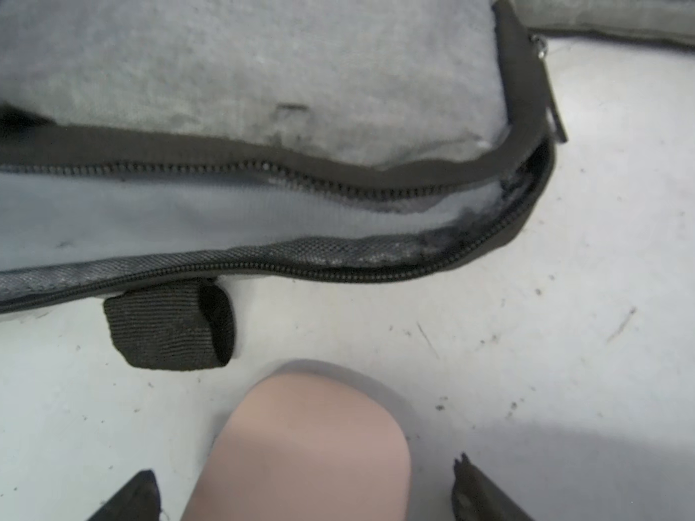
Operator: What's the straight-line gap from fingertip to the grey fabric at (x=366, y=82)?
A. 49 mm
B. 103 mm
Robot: B.
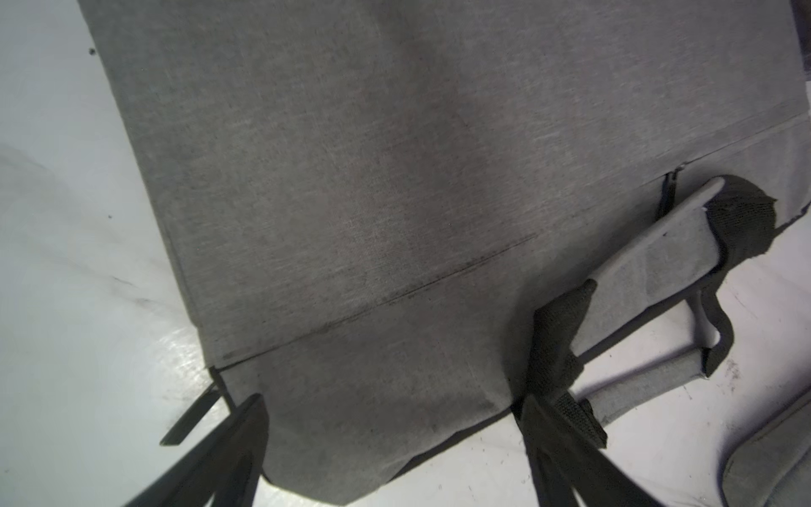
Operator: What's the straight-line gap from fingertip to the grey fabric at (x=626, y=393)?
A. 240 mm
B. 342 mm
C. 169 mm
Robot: C.
